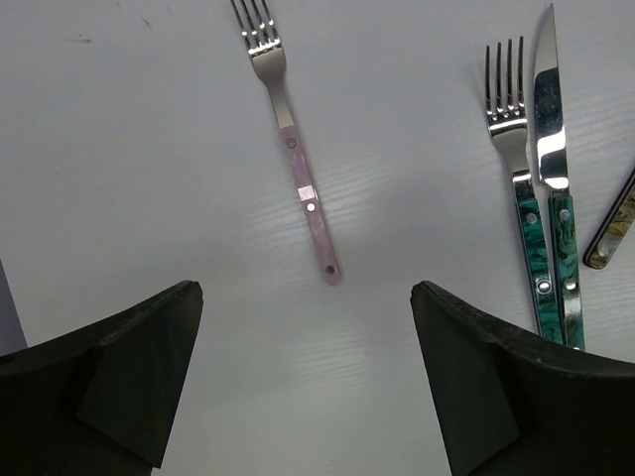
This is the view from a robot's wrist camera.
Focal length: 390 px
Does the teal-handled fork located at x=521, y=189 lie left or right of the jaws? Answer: Right, I think.
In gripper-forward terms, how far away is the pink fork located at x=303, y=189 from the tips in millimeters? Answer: Something like 122 mm.
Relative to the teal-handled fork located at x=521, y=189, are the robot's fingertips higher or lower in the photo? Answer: The robot's fingertips are lower in the photo.
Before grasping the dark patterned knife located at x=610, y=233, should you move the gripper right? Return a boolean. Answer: True
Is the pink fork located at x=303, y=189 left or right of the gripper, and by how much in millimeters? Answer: About 6 mm left.
